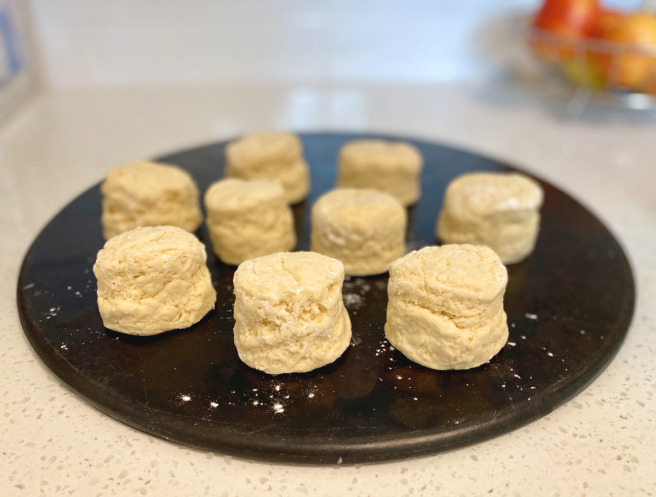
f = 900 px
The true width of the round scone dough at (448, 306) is 0.063m.
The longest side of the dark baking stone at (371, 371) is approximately 0.301m.
